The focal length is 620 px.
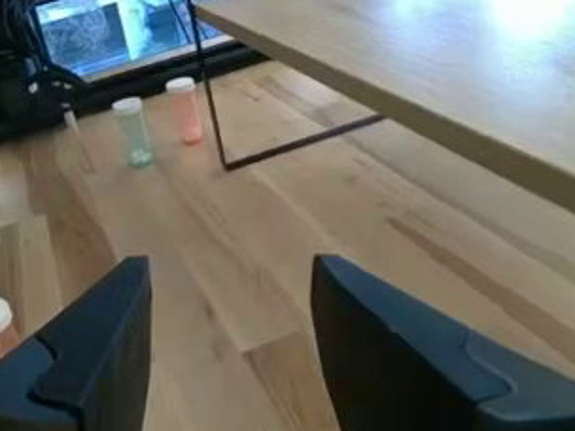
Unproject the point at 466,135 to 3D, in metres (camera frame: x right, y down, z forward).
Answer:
(0.059, -0.027, 0.217)

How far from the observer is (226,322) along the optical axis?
1.189 ft

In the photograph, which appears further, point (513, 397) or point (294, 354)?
point (294, 354)

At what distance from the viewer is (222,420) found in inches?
11.92

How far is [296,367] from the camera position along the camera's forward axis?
32.8 cm

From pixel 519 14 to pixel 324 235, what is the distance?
7.24 inches

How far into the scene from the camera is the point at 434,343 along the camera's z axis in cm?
7.6

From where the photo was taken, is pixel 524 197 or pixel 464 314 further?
pixel 524 197

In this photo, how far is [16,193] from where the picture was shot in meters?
0.547

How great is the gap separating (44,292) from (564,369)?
31.0cm

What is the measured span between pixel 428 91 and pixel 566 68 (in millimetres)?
50

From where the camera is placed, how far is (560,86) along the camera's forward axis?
9.16 inches

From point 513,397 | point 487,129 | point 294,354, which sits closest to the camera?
point 513,397

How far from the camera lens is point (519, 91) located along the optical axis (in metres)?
0.233

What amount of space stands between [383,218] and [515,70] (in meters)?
0.198

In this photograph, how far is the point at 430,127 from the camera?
0.233 meters

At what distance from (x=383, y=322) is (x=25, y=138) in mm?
671

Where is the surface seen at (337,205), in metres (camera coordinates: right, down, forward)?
(0.034, -0.008, 0.460)

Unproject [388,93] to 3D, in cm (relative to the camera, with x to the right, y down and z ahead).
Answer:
(3.9, -4.9, 25.1)

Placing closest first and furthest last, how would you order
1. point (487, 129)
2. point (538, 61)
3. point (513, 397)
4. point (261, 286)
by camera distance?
point (513, 397), point (487, 129), point (538, 61), point (261, 286)

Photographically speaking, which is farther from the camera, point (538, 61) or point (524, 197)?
point (524, 197)

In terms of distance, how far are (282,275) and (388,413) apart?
12.44 inches

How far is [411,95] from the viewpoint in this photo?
24.4 cm
